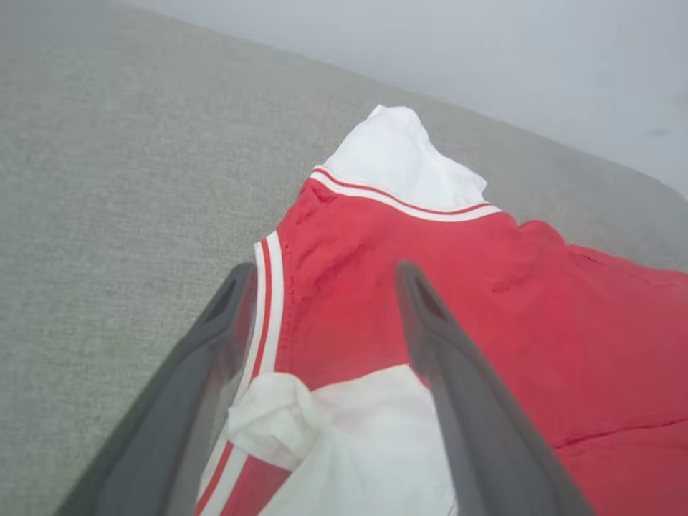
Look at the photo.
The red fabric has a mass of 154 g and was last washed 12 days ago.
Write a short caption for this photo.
Gripper reaching for red and white fabric
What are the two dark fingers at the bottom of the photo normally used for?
Gripping and picking up objects
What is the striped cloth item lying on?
A grey surface
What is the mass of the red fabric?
The red fabric has a mass of 154 g.
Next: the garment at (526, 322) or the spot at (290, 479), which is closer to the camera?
The spot at (290, 479)
